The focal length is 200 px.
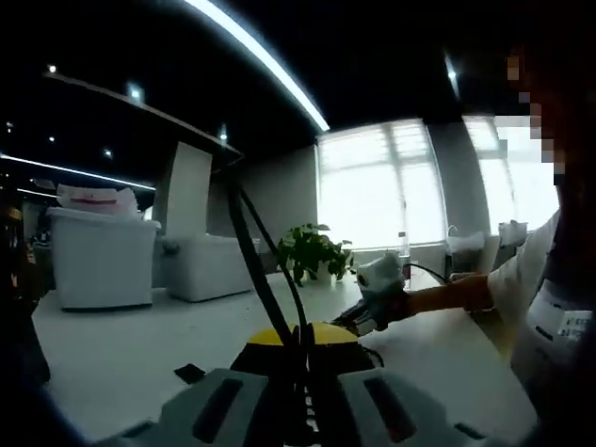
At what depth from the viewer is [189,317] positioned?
0.442 metres

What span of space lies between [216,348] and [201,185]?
3.068 metres

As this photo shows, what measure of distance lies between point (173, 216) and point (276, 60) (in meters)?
2.334

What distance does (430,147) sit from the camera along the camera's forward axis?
83.25 inches

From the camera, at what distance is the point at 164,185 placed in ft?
8.234

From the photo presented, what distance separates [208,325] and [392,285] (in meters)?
0.425

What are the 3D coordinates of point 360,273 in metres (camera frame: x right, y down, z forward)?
(0.109, 0.088, 0.329)

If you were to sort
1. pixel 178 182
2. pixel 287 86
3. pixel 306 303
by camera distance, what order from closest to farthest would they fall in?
pixel 306 303 → pixel 287 86 → pixel 178 182

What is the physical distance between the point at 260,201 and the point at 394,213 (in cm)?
220.8

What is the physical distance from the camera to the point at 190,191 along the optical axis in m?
2.699

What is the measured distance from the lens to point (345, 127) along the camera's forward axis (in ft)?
9.108

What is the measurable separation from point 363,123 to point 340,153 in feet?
2.040

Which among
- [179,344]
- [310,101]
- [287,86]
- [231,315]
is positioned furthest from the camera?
[310,101]

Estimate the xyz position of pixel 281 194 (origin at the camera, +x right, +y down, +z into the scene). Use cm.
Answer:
(-27.9, -47.9, 322.7)

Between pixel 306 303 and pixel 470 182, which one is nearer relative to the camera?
pixel 306 303

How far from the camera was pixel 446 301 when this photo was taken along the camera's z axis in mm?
282

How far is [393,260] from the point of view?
0.994 ft

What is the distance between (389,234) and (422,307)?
2.229 metres

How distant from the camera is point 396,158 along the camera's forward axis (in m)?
2.369

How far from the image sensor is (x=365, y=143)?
2.624 m

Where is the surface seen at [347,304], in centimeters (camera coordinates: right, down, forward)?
(16.0, 26.2, 59.0)

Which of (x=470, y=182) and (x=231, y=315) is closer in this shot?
(x=231, y=315)

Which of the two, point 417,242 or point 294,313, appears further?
point 417,242
